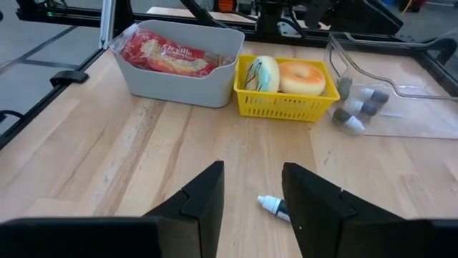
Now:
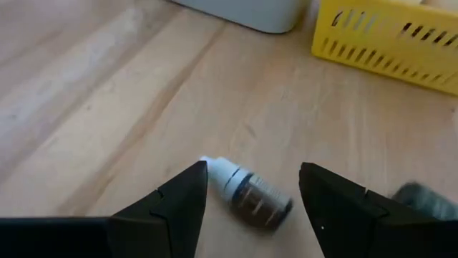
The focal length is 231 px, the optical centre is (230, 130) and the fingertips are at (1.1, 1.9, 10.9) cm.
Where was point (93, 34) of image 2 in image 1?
[123, 128]
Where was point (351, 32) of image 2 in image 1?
[255, 104]
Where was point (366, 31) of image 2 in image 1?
[260, 103]
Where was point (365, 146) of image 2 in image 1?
[271, 156]
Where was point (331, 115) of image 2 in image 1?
[255, 144]
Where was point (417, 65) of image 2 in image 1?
[289, 111]
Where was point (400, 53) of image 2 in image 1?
[279, 108]
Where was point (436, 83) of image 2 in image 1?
[299, 117]
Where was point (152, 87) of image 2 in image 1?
[167, 151]
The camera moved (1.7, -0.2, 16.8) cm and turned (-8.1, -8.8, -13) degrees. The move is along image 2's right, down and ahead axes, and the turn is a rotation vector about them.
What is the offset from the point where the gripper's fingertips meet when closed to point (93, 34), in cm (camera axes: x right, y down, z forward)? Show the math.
In image 1: (123, 128)
Lens distortion: small
With the camera's turn undone = (123, 128) rotated by (8.1, 8.8, 13) degrees = (168, 77)
Shift in x = 168 − 93 = 75 px
Pixels from centre = 168 − 230 = -62 px
Depth = (focal length × move right − pixels from centre × move ahead) / shift = (231 × 1.7 − (-62) × 16.8) / 75 = (392.7 − (-1041.6)) / 75 = 1434.3 / 75 = 19.1 cm
Right of the camera ≈ -11.4 cm
Down from the camera ≈ -8.1 cm
Offset = (right, down, depth) − fingertips = (-11.4, -8.1, 19.1) − (1.1, 1.9, 10.9) = (-12.5, -10.0, 8.2) cm
Is that point where the fingertips would close? no
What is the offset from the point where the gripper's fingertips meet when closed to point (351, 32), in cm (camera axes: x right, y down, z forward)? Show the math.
In image 1: (255, 104)
Lens distortion: small
With the camera's turn undone = (255, 104) rotated by (8.1, 8.8, 13) degrees = (302, 80)
Shift in x = 302 − 351 = -49 px
Pixels from centre = 302 − 230 = 72 px
Depth = (focal length × move right − pixels from centre × move ahead) / shift = (231 × 1.7 − 72 × 16.8) / (-49) = (392.7 − 1209.6) / (-49) = -816.9 / (-49) = 16.7 cm
Right of the camera ≈ 8.9 cm
Down from the camera ≈ -7.1 cm
Offset = (right, down, depth) − fingertips = (8.9, -7.1, 16.7) − (1.1, 1.9, 10.9) = (7.8, -9.0, 5.8) cm
Is that point where the fingertips would close? no
